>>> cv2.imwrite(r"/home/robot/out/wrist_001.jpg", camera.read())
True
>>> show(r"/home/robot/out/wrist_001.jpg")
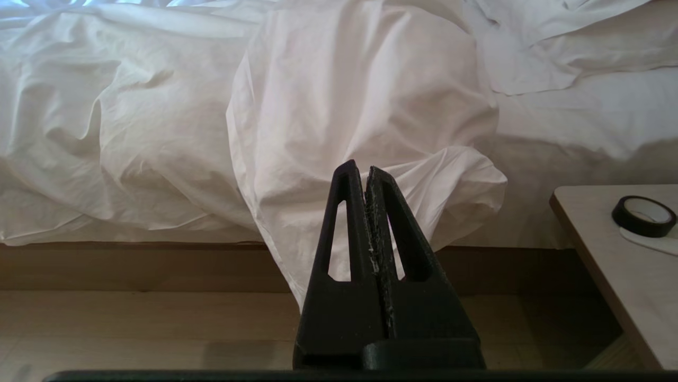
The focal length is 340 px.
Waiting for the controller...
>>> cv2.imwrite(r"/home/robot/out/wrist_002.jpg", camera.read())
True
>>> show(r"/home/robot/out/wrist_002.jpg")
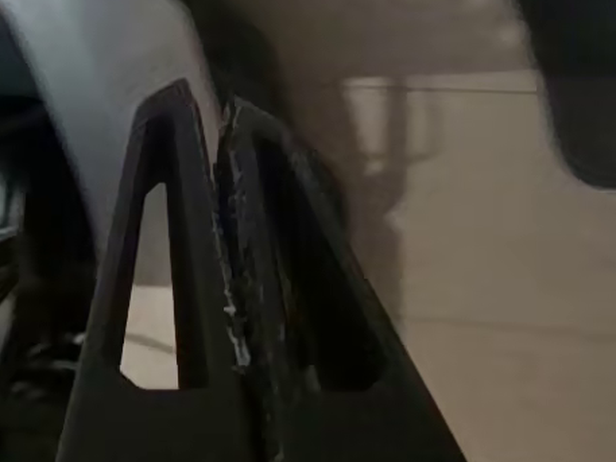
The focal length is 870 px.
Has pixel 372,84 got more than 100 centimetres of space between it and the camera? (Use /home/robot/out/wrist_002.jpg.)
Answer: No
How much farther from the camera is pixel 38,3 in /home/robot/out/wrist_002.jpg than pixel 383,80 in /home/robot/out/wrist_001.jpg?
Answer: 7.9 centimetres
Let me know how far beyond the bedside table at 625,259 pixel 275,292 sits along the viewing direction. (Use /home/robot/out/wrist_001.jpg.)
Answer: 49.3 centimetres
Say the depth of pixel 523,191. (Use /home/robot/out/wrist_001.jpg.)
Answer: 51.5 centimetres
